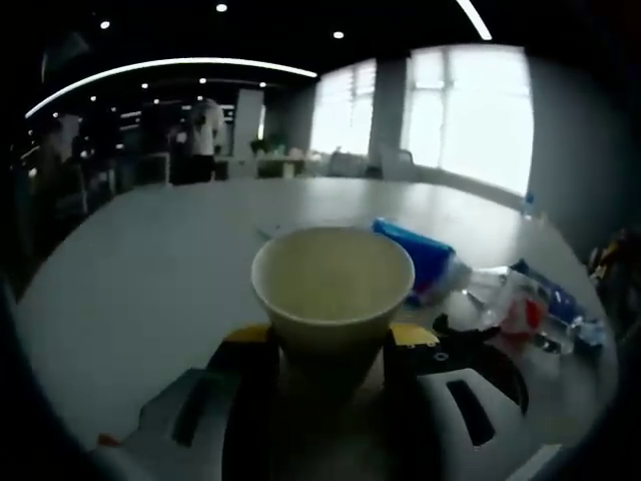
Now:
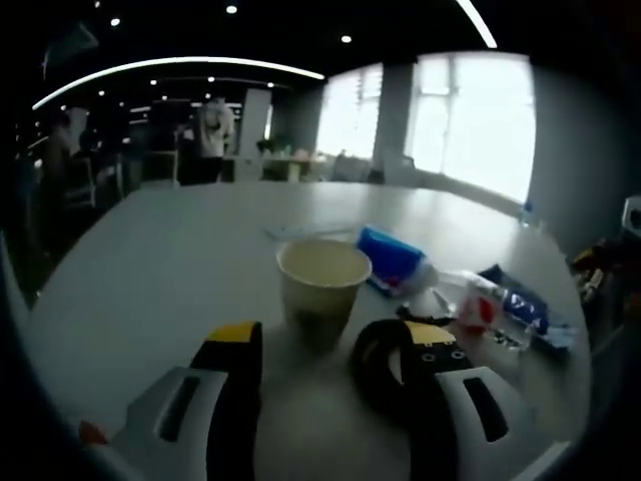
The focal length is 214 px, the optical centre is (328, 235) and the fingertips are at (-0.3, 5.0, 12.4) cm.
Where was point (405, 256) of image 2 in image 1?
[432, 252]
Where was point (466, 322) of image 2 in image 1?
[511, 328]
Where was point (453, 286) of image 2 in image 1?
[487, 285]
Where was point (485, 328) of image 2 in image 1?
[531, 333]
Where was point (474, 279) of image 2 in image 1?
[515, 276]
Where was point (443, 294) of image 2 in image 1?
[479, 296]
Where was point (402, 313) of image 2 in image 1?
[440, 322]
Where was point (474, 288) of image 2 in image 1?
[517, 287]
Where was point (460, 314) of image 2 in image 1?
[503, 319]
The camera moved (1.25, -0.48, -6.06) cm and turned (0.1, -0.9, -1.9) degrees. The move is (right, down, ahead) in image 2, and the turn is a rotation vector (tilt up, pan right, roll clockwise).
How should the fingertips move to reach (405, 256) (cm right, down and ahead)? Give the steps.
Match in image 1: (432, 252)
Lens distortion: too large to triangulate
Estimated depth ≈ 27.3 cm
Right of the camera ≈ 10.3 cm
Down from the camera ≈ 2.7 cm
Offset = (right, down, depth) - fingertips = (10.3, 2.7, 27.3) - (-0.3, 5.0, 12.4) = (10.6, -2.3, 14.9) cm
Would closing now pinch that exact spot? no
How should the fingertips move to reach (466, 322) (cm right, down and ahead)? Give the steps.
Match in image 1: (511, 328)
Lens distortion: too large to triangulate
Estimated depth ≈ 18.5 cm
Right of the camera ≈ 15.1 cm
Down from the camera ≈ 9.5 cm
Offset = (right, down, depth) - fingertips = (15.1, 9.5, 18.5) - (-0.3, 5.0, 12.4) = (15.4, 4.5, 6.1) cm
Would closing now pinch that exact spot? no
